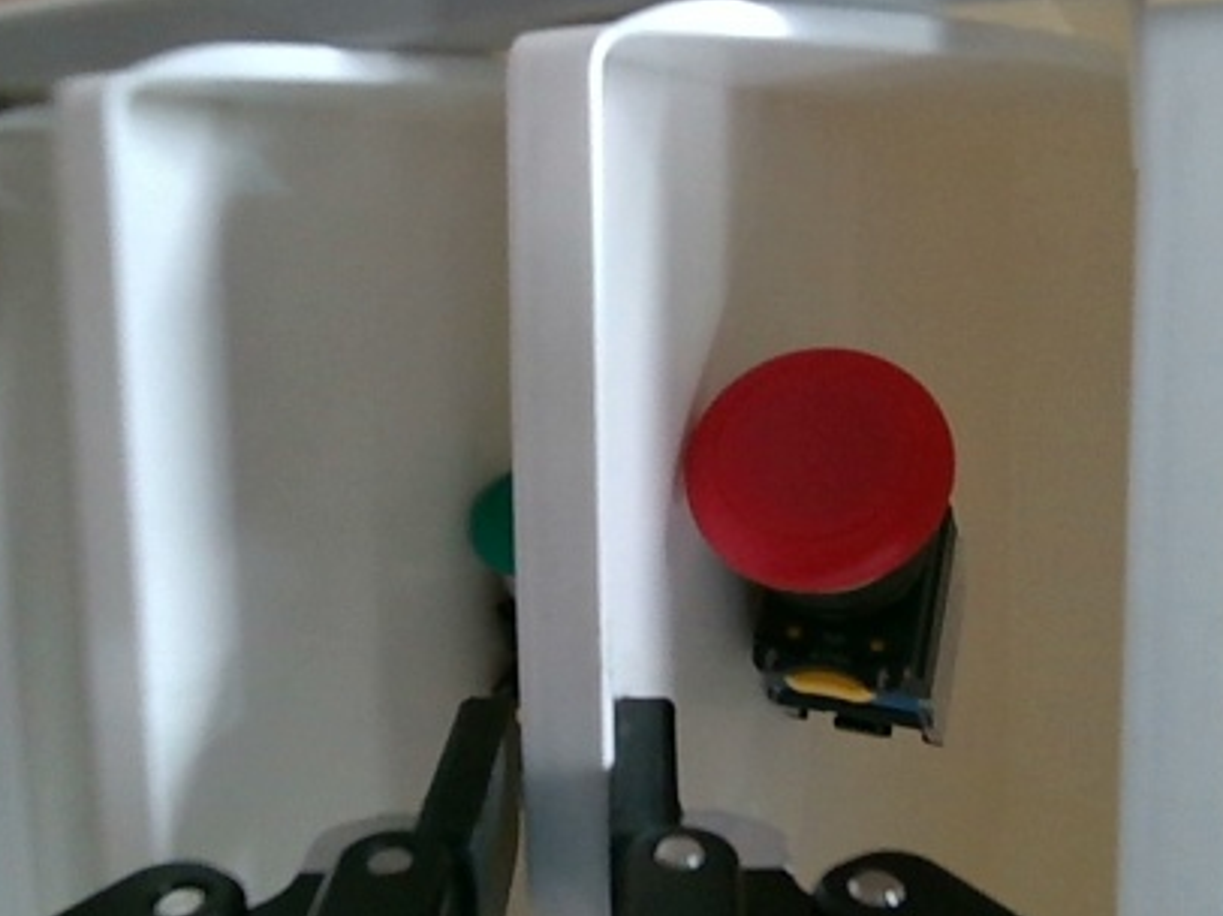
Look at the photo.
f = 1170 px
Before the grasp: does the red-capped button seen at (x=820, y=462) fit within a 4 in grip aperture? (Y/N) -> Y
